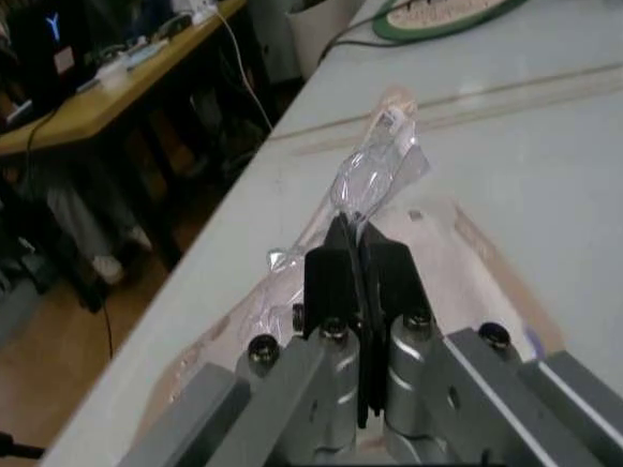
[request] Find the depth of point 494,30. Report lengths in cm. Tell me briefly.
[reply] Close to 33.8 centimeters.
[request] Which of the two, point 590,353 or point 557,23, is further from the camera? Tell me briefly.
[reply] Point 557,23 is farther.
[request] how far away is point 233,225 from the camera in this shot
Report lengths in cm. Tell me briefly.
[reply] The depth is 29.0 centimeters.
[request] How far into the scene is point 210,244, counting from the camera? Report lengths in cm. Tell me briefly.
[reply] It's about 28.3 centimeters away.
